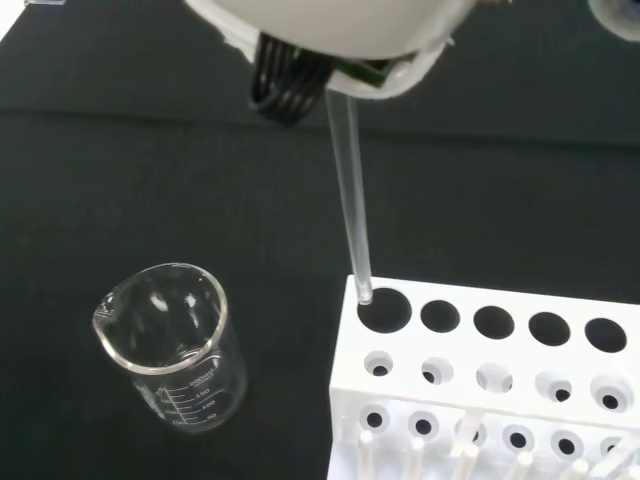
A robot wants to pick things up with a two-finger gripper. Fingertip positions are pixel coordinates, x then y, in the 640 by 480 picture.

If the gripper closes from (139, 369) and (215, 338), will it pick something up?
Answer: No

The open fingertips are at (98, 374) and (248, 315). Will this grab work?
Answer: Yes

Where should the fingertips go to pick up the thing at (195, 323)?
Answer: [[99, 378], [245, 305]]

